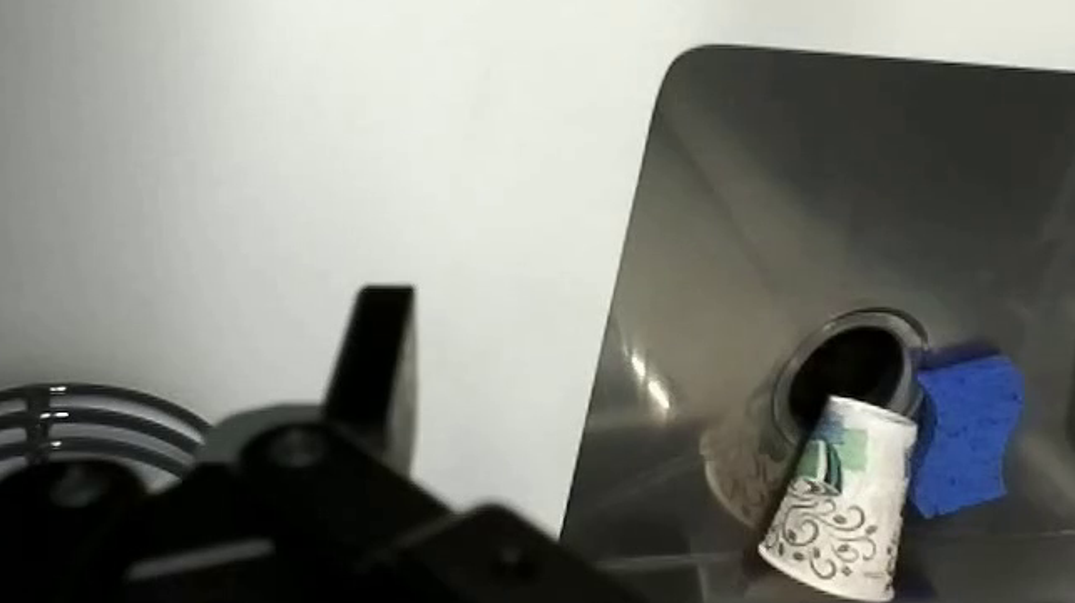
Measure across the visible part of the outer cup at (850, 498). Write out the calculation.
Actual size: about 7.4 cm
Opposite edges: (790, 481), (899, 512)
Apparent size = sqrt((899 - 790)^2 + (512 - 481)^2) = 113 px
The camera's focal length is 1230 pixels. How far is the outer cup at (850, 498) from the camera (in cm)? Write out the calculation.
Depth = focal length * actual size / apparent size = 1230 * 7.4 / 113 = 80.5 cm
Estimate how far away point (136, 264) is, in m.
0.445
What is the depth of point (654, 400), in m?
0.773
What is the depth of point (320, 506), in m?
0.107
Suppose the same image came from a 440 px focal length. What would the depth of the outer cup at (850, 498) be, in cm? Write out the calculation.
Depth = focal length * actual size / apparent size = 440 * 7.4 / 113 = 28.8 cm
